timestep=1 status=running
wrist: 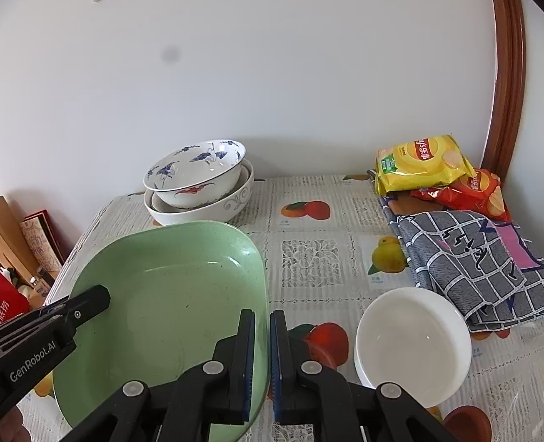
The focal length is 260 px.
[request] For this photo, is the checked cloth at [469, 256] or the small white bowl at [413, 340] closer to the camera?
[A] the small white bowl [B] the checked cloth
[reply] [A] the small white bowl
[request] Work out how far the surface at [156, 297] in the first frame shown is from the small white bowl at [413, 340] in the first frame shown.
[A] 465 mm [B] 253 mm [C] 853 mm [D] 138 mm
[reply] [B] 253 mm
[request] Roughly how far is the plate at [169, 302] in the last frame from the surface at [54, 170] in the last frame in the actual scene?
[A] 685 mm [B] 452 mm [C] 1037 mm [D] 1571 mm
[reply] [A] 685 mm
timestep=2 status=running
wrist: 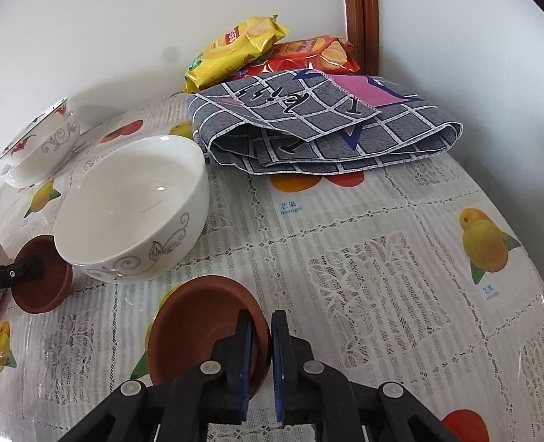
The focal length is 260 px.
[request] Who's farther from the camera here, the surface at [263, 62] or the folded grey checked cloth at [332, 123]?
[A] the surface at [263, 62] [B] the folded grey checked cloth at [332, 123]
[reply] [A] the surface at [263, 62]
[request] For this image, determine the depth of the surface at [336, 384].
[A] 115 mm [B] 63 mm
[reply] [B] 63 mm
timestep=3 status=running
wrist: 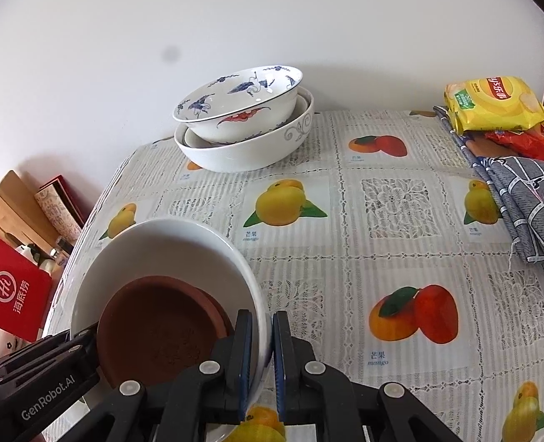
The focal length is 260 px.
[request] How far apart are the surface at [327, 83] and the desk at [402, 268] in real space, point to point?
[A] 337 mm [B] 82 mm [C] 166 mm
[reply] [A] 337 mm
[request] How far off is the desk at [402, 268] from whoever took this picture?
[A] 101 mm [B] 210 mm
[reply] [B] 210 mm
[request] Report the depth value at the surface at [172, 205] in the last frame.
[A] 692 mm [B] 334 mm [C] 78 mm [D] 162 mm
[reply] [B] 334 mm
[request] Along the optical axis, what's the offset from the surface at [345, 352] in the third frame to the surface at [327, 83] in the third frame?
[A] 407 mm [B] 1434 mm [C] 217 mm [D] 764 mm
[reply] [C] 217 mm
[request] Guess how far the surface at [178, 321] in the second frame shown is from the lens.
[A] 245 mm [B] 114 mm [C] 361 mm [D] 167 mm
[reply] [B] 114 mm
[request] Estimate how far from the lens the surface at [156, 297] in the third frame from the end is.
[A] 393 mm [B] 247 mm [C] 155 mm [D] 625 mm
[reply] [C] 155 mm
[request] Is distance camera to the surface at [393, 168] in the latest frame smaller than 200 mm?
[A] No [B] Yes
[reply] [A] No
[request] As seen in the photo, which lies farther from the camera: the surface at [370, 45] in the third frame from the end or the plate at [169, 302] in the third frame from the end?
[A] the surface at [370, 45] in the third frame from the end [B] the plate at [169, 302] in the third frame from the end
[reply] [A] the surface at [370, 45] in the third frame from the end
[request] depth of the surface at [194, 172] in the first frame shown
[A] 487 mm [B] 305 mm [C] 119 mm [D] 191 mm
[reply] [A] 487 mm
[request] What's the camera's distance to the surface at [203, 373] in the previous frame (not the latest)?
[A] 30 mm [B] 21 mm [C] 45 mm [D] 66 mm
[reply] [D] 66 mm
